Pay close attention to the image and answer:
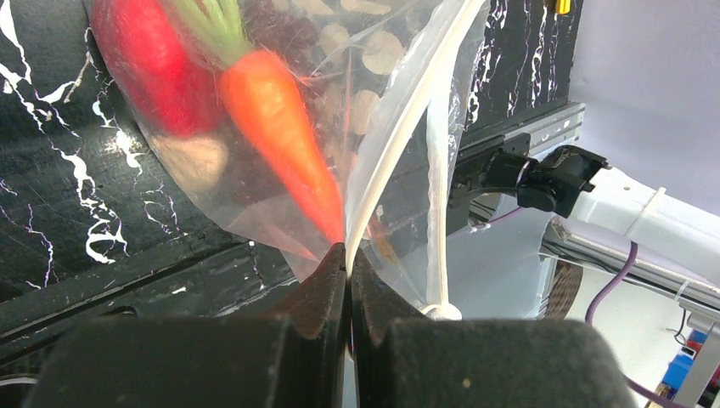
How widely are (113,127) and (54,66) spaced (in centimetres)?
4.8

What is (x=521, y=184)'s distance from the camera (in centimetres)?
50.5

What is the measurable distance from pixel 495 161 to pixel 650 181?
34.4 centimetres

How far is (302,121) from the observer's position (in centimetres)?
21.3

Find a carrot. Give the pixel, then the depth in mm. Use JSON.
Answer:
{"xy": [281, 119], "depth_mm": 208}

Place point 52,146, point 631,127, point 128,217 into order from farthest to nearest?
point 631,127 > point 128,217 > point 52,146

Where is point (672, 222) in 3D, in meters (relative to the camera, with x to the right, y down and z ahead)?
(0.348, 0.016, 0.396)

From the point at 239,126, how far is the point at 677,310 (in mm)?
836

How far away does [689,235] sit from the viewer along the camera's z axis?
15.20 inches

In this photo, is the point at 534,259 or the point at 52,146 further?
the point at 534,259

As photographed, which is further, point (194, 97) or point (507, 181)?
point (507, 181)

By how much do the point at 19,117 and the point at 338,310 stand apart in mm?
262

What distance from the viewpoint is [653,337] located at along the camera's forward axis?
134.9cm

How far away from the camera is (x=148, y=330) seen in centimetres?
3.3

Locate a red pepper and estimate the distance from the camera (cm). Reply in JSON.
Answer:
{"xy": [149, 59], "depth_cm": 21.1}

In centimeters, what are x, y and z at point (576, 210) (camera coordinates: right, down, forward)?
(28.0, 0.3, 45.6)

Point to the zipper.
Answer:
(399,144)

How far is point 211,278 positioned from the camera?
34.9 cm

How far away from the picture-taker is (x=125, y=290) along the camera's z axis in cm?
30.3

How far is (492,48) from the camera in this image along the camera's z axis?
49.0cm
